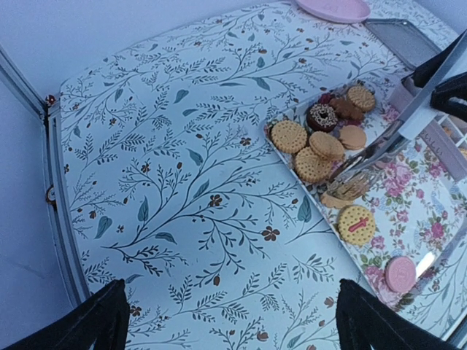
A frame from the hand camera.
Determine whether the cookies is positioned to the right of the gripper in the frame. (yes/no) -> Yes.
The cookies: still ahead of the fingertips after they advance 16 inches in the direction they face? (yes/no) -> No.
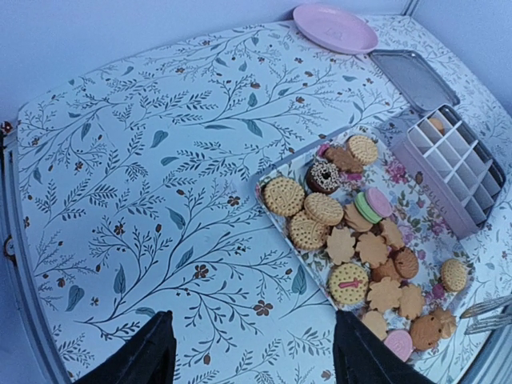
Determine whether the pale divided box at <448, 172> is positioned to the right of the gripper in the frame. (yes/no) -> Yes.
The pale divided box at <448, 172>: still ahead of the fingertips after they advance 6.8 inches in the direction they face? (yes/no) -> Yes.
